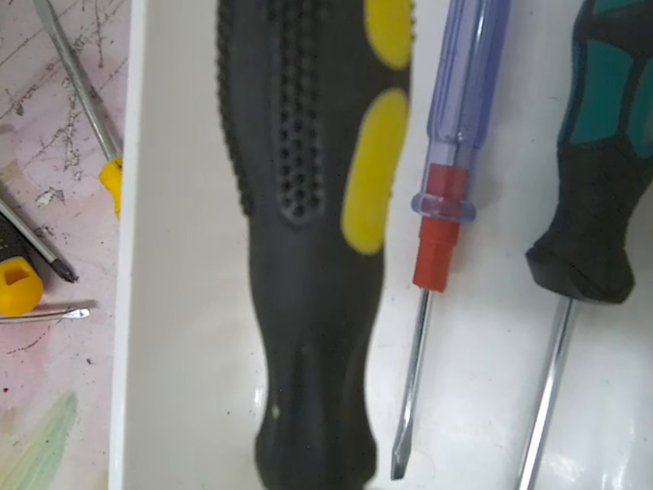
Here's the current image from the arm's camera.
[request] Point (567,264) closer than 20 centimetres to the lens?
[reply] Yes.
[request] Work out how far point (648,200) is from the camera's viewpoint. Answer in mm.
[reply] 161 millimetres.
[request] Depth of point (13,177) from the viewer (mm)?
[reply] 251 millimetres.
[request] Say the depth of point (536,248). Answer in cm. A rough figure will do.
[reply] 16 centimetres.
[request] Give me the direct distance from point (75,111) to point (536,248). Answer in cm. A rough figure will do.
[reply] 20 centimetres.
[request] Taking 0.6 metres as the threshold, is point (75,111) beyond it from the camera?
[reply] No.
